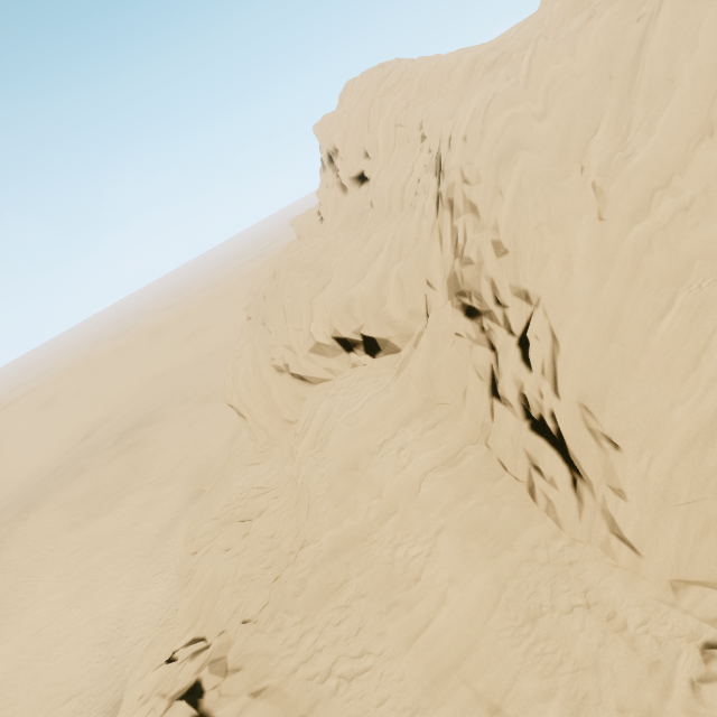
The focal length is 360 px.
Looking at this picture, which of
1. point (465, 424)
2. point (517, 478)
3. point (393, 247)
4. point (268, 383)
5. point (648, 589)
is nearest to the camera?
point (648, 589)

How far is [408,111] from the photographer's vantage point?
805 inches

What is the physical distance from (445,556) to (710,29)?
20799mm

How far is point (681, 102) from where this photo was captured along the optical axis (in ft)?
42.0

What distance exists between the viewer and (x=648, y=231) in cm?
1138

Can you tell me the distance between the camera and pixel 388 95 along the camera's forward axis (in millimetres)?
22453

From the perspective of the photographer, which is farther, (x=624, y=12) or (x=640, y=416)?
(x=624, y=12)

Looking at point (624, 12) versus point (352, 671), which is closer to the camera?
point (352, 671)

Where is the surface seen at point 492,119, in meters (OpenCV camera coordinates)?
(4.71, -8.42, 12.62)

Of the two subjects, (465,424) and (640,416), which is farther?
(465,424)

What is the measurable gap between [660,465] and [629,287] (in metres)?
5.36

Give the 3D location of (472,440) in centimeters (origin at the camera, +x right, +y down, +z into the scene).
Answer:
(478, 346, 1506)

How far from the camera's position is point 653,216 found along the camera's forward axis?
38.5 feet

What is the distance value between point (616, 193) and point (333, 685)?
1735 cm

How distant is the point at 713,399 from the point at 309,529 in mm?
13059

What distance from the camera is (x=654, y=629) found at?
8781mm

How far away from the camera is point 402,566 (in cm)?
1184

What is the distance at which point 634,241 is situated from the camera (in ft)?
37.5

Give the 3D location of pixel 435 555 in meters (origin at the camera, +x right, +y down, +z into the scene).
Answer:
(2.50, 6.40, 11.67)

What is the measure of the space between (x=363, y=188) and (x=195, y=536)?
2334cm

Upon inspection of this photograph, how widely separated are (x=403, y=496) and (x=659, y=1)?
20435mm

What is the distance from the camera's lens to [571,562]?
11.0 meters

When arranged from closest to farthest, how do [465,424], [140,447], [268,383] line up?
[465,424] → [268,383] → [140,447]
